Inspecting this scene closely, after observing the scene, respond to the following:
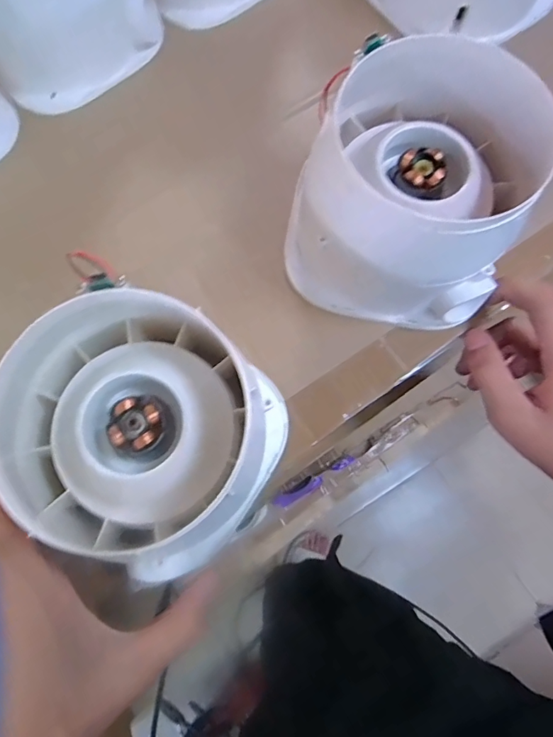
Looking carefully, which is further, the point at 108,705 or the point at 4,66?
the point at 4,66

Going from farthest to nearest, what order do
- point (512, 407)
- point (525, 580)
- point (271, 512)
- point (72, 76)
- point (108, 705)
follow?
point (525, 580)
point (271, 512)
point (72, 76)
point (512, 407)
point (108, 705)

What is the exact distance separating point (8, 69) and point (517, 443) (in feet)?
1.454

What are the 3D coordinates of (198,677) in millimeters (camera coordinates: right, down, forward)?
(-135, 528, 791)

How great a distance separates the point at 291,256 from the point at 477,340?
0.435ft

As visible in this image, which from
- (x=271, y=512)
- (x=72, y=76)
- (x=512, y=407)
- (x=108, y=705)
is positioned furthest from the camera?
(x=271, y=512)

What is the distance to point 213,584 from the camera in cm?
74.9

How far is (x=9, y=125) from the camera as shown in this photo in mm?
337

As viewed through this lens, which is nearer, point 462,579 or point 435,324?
point 435,324

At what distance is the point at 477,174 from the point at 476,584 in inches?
54.60

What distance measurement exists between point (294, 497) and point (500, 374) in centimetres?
72.8

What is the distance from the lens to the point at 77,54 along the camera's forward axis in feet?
1.113

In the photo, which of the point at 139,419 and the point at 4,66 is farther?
the point at 4,66

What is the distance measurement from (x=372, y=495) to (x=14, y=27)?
1348mm

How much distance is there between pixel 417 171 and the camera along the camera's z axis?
0.268 metres

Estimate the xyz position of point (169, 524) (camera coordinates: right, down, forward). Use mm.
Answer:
(-55, 79, 234)

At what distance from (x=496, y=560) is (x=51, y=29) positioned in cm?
148.2

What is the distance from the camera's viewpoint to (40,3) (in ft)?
1.027

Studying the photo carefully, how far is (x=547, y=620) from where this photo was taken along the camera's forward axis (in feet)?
1.148

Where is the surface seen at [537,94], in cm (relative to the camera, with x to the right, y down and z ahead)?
(13.3, -14.0, 25.0)

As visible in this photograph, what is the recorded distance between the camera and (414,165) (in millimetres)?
269

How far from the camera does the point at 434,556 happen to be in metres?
1.399

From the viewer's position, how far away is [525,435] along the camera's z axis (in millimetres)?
305
